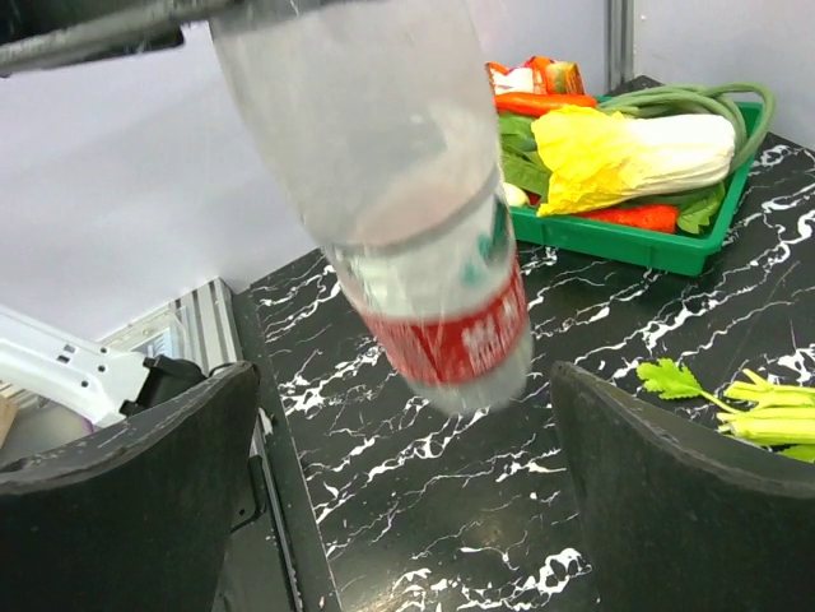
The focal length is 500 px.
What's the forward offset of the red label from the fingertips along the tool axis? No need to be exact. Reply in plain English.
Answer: The approach depth from the fingertips to the red label is about 16mm.
